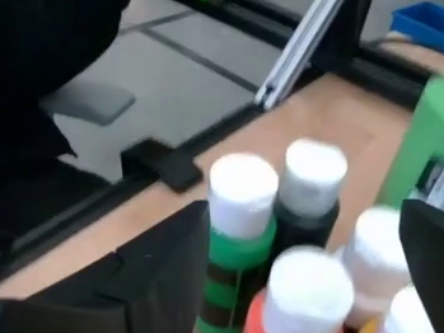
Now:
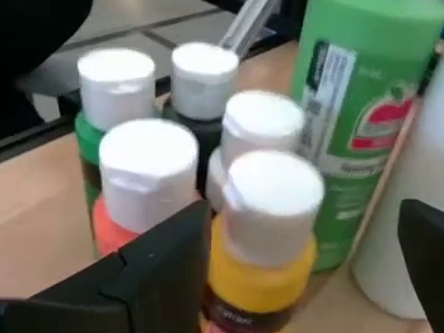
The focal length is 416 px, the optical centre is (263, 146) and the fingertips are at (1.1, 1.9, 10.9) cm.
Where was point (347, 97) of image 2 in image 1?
out of view
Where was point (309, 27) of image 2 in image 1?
[418, 136]
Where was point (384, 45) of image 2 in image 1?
out of view
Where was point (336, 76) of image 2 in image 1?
out of view
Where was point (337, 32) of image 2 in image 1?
out of view
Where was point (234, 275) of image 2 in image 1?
out of view
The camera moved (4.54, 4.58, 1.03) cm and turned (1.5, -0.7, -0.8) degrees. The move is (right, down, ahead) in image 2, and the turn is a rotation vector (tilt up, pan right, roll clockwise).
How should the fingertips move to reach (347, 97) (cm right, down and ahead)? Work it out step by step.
Same point in image 1: out of view, so can't triangulate
Estimated depth ~ 14.6 cm
Right of the camera = (x - centre x) * depth / focal length = (347 - 263) * 14.6 / 416 = 2.9 cm
Down from the camera = (y - centre y) * depth / focal length = (97 - 146) * 14.6 / 416 = -1.7 cm
From the fingertips = (right, down, depth) - fingertips = (2.9, -1.7, 14.6) - (1.1, 1.9, 10.9) = (1.8, -3.6, 3.7) cm
If I closed now, would that point be between the fingertips? no
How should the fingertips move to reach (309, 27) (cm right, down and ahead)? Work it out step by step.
Same point in image 1: (418, 136)
Lens distortion: small
Corrected for the turn = (418, 136) rotated by (-1.5, 0.7, 0.8) degrees = (424, 149)
Disparity in y = 149 - 27 = 122 px
Pixels from centre = 149 - 146 = 3 px
Depth = (focal length * move down - pixels from centre * move ahead) / disparity = (416 * 4.58 - 3 * 1.03) / 122 = (1905.28 - 3.09) / 122 = 1902.19 / 122 = 15.6 cm
Right of the camera = (x - centre x) * depth / focal length = (309 - 263) * 15.6 / 416 = 1.7 cm
Down from the camera = (y - centre y) * depth / focal length = (27 - 146) * 15.6 / 416 = -4.5 cm
From the fingertips = (right, down, depth) - fingertips = (1.7, -4.5, 15.6) - (1.1, 1.9, 10.9) = (0.6, -6.4, 4.7) cm
If I closed now, would that point be between the fingertips? no
